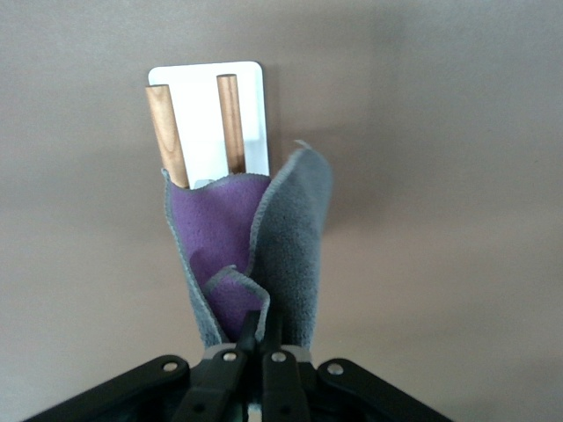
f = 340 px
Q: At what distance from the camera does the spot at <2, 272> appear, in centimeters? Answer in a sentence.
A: The spot at <2, 272> sits 41.4 cm from the camera.
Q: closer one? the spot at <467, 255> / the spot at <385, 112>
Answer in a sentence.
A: The spot at <467, 255> and the spot at <385, 112> differ in depth, and the closer of them is the spot at <385, 112>.
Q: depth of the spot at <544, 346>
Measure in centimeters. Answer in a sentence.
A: As far as I can tell, the spot at <544, 346> is 57.4 cm from the camera.
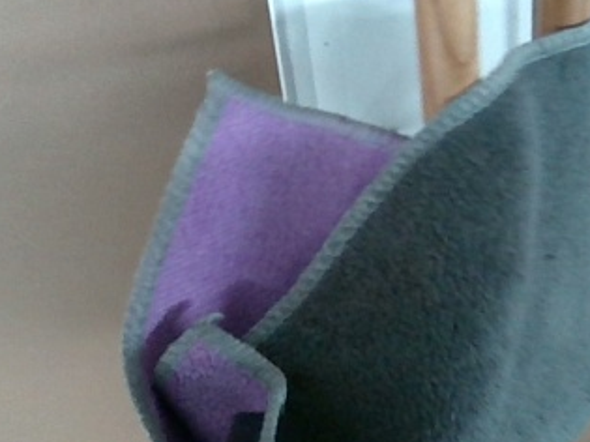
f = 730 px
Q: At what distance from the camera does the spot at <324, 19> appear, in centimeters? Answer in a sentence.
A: The spot at <324, 19> sits 28.9 cm from the camera.
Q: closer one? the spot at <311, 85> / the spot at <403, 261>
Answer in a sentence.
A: The spot at <311, 85> and the spot at <403, 261> differ in depth, and the closer of them is the spot at <403, 261>.
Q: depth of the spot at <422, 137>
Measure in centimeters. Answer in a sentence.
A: As far as I can tell, the spot at <422, 137> is 16.5 cm from the camera.
